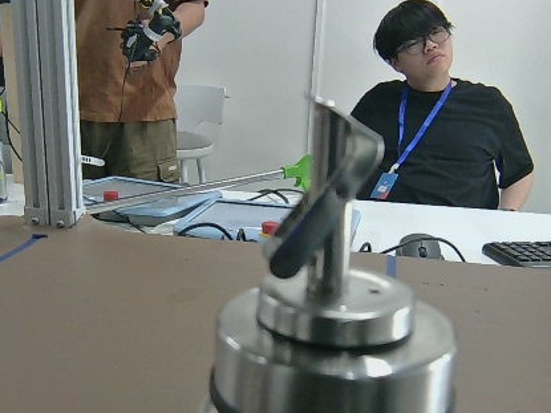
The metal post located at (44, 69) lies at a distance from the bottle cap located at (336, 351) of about sixty-five centimetres.
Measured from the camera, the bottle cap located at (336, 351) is twelve centimetres away.
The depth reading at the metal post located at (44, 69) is sixty-eight centimetres.
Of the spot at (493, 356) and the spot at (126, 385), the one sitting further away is the spot at (493, 356).
